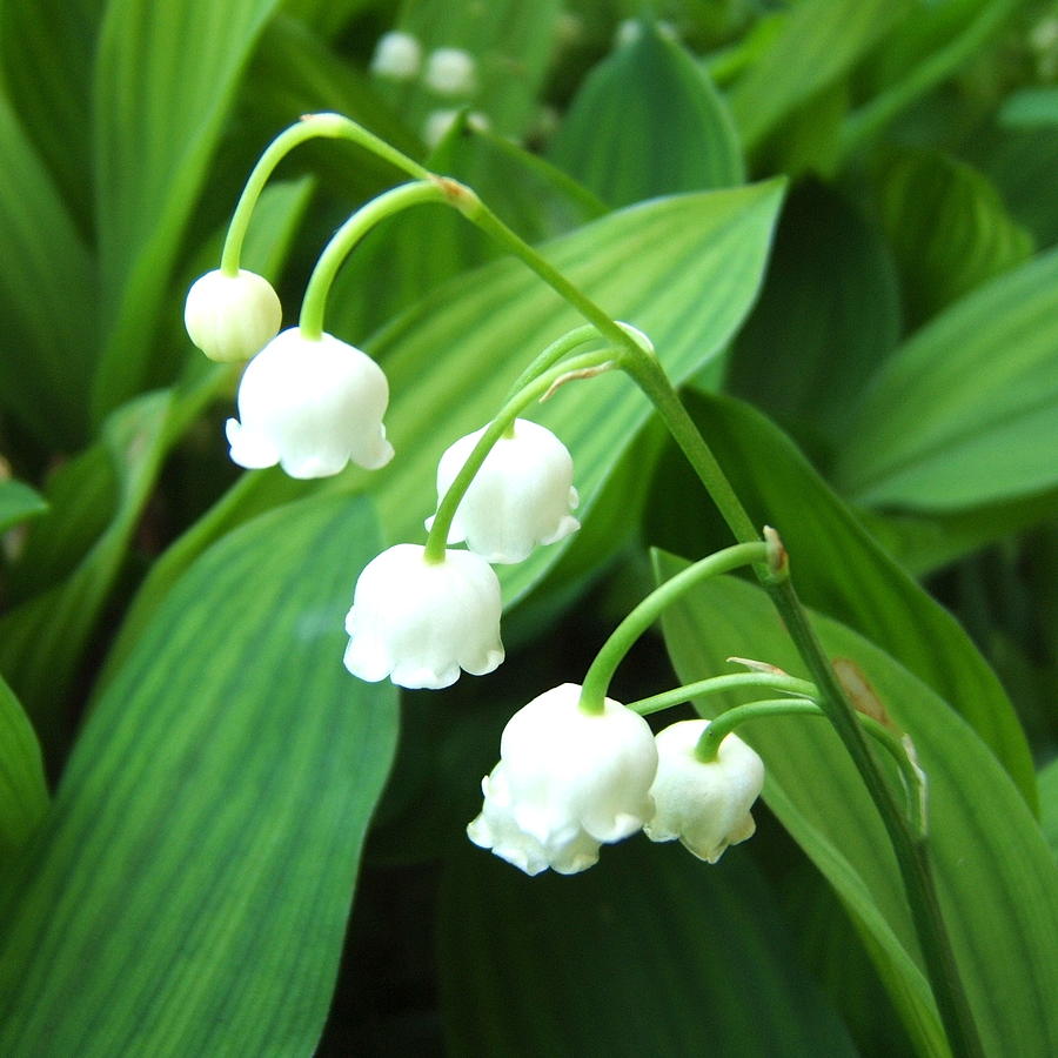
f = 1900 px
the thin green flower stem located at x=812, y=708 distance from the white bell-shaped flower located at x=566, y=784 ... 1.3 centimeters
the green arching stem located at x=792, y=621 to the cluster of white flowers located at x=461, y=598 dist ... 1.6 centimeters
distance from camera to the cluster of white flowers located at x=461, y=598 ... 8.9 centimeters
